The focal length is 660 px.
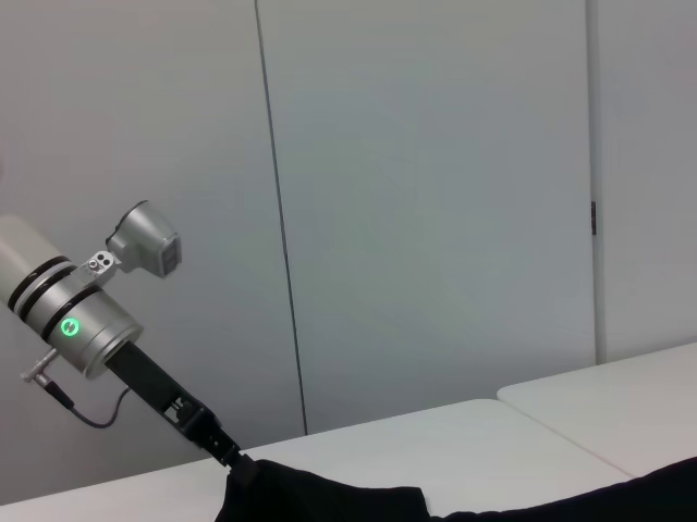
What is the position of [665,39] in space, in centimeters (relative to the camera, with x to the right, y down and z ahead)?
(37.8, -27.3, 81.1)

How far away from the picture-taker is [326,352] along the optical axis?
878mm

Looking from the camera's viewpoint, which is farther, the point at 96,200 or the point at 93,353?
the point at 96,200

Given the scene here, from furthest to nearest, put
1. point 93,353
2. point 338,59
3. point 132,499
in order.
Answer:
point 338,59
point 132,499
point 93,353

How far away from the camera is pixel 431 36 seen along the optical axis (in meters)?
0.782

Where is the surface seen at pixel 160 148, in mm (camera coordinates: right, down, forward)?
(-237, -141, 809)

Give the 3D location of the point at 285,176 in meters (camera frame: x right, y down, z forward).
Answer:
(-0.086, -0.109, 0.824)

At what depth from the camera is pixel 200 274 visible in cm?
85.3

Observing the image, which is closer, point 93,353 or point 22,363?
point 93,353

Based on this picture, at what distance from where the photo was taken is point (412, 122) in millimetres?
805

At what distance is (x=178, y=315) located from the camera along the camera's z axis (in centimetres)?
86.2

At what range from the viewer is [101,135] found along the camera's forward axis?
0.798 metres

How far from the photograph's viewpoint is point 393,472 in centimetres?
61.9

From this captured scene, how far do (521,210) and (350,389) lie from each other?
1.065ft

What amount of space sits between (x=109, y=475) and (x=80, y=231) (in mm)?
326

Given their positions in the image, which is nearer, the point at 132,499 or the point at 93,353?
the point at 93,353

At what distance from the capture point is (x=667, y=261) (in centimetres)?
87.4

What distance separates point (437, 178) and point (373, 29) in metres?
0.192

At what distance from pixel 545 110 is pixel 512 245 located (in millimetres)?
169

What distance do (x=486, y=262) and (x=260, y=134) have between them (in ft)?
1.070

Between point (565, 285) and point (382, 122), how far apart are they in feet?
1.034

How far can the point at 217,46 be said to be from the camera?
786 millimetres

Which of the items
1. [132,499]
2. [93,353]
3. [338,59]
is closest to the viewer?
[93,353]
